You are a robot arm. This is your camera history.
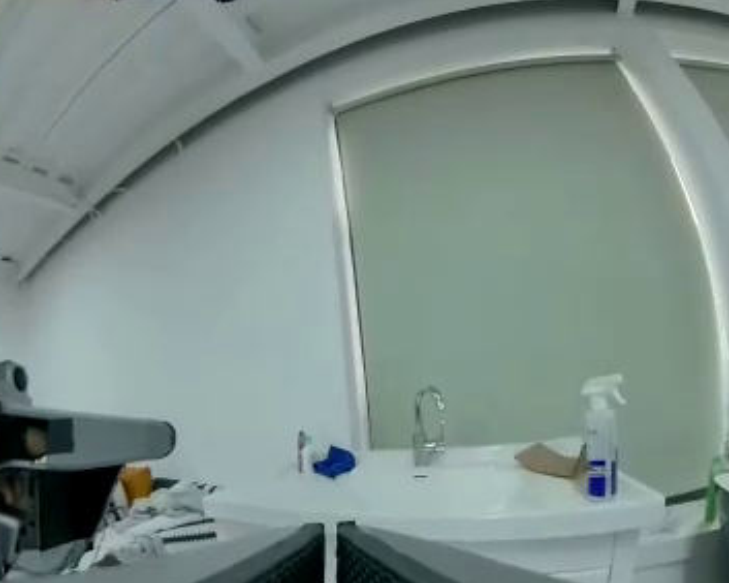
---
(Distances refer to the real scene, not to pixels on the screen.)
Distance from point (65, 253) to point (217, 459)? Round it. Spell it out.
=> two hundred seventy-three centimetres
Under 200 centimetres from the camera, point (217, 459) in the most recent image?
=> yes
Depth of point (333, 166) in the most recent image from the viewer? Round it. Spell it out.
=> one hundred fifty-one centimetres
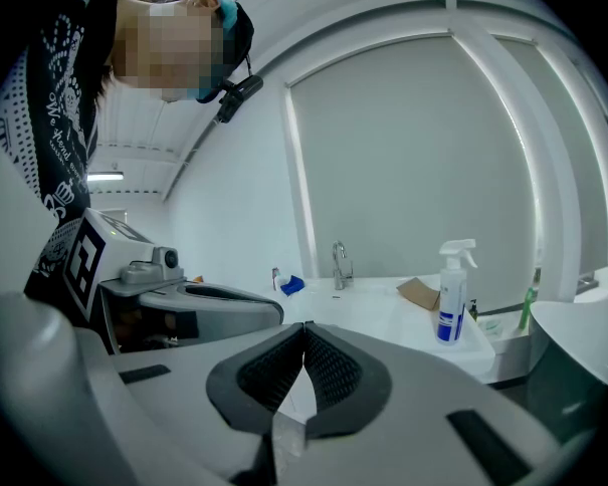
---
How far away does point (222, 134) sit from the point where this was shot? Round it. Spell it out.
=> one hundred forty-one centimetres
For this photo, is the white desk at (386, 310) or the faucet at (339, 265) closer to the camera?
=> the white desk
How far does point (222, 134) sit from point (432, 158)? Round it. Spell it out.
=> one hundred ninety-nine centimetres
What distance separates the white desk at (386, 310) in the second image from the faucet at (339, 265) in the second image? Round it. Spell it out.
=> thirty-two centimetres
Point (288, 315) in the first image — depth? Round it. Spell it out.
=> one hundred twenty-five centimetres
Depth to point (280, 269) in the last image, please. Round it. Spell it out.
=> one hundred six centimetres
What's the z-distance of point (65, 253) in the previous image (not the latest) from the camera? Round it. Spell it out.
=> two hundred twenty-seven centimetres
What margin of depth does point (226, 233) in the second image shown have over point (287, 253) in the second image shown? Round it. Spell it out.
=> forty-one centimetres
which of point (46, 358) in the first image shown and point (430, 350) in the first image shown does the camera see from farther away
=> point (46, 358) in the first image shown
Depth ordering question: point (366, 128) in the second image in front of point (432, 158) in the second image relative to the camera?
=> no
